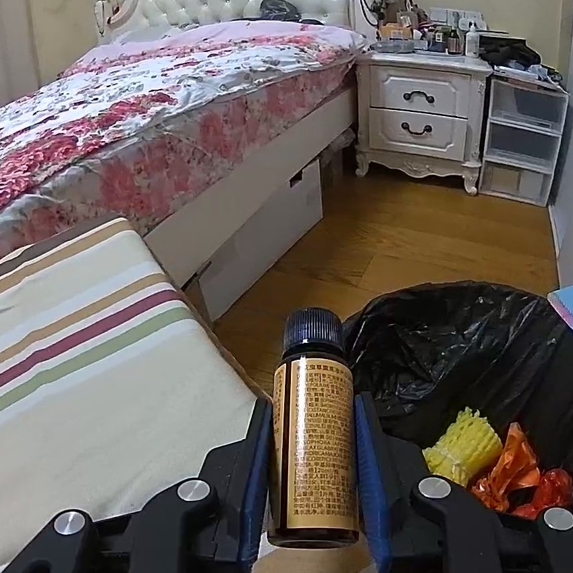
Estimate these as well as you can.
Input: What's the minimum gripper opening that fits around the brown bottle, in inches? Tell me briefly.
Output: 0.8 inches
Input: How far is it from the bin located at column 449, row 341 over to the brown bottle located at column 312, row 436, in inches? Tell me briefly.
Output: Around 10.5 inches.
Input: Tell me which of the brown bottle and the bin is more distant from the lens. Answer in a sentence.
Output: The bin, it's more distant.
